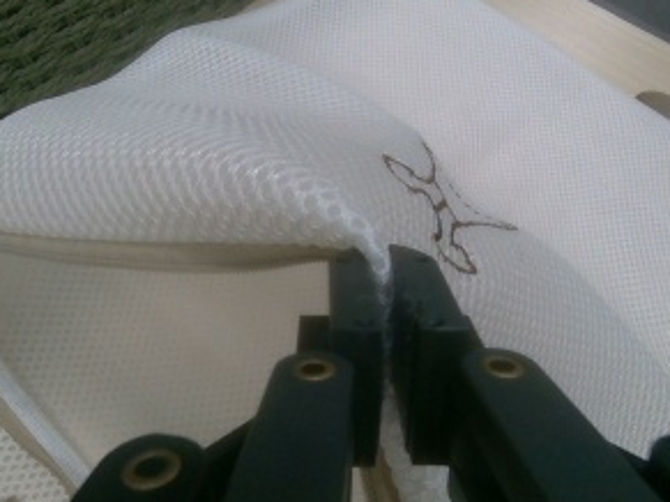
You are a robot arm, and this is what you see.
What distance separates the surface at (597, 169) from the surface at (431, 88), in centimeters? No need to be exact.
12
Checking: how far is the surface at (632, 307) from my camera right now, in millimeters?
275
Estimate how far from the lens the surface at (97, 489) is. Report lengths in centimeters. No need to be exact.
5
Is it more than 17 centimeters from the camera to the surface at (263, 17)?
yes
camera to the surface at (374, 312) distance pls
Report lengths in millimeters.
80
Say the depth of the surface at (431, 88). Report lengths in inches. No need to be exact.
13
